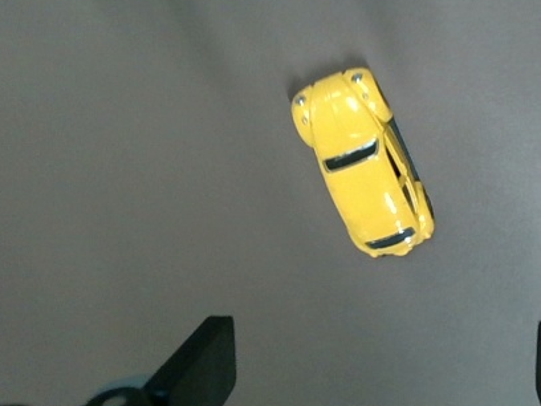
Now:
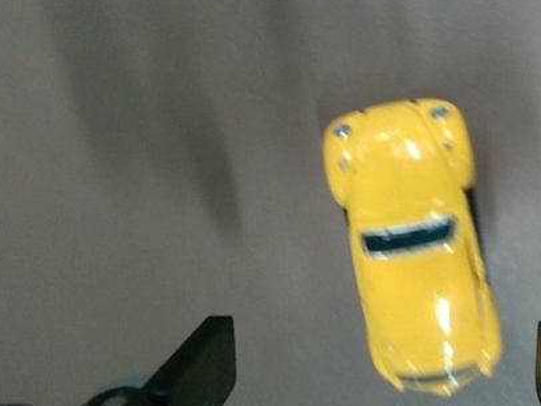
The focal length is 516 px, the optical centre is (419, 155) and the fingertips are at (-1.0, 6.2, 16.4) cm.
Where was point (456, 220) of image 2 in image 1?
[379, 141]
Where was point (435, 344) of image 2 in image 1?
[386, 221]
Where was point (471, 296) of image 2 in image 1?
[397, 185]
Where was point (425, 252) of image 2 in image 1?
[363, 164]
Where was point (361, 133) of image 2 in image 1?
[311, 99]
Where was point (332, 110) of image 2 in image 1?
[293, 88]
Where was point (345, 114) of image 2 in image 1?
[302, 89]
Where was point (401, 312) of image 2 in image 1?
[355, 202]
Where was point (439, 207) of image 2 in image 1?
[367, 135]
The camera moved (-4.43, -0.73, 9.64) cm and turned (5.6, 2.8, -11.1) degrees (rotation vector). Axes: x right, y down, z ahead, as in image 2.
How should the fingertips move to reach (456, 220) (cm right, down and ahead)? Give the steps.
In image 1: (379, 141)
Lens distortion: small
With the camera's turn undone = (379, 141) rotated by (-5.6, -2.8, 11.1) degrees = (352, 181)
Parallax in x = 352 - 456 = -104 px
Pixels from centre = 352 - 419 = -67 px
Depth = (focal length * move right - pixels from centre * move ahead) / parallax = (516 * (-4.43) - (-67) * 9.64) / (-104) = (-2285.88 - (-645.88)) / (-104) = -1640 / (-104) = 15.8 cm
Right of the camera = (x - centre x) * depth / focal length = (456 - 419) * 15.8 / 516 = 1.1 cm
Down from the camera = (y - centre y) * depth / focal length = (220 - 155) * 15.8 / 516 = 2.0 cm
Offset = (right, down, depth) - fingertips = (1.1, 2.0, 15.8) - (-1.0, 6.2, 16.4) = (2.1, -4.2, -0.6) cm
Between the fingers? no
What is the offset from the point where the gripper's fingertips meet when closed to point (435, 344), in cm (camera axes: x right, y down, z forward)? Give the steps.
In image 1: (386, 221)
Lens distortion: small
With the camera's turn undone = (386, 221) rotated by (-5.6, -2.8, 11.1) degrees = (343, 263)
Parallax in x = 343 - 435 = -92 px
Pixels from centre = 343 - 419 = -76 px
Depth = (focal length * move right - pixels from centre * move ahead) / parallax = (516 * (-4.43) - (-76) * 9.64) / (-92) = (-2285.88 - (-732.64)) / (-92) = -1553.24 / (-92) = 16.9 cm
Right of the camera = (x - centre x) * depth / focal length = (435 - 419) * 16.9 / 516 = 0.5 cm
Down from the camera = (y - centre y) * depth / focal length = (344 - 155) * 16.9 / 516 = 6.2 cm
Offset = (right, down, depth) - fingertips = (0.5, 6.2, 16.9) - (-1.0, 6.2, 16.4) = (1.5, 0.0, 0.5) cm
Between the fingers? maybe
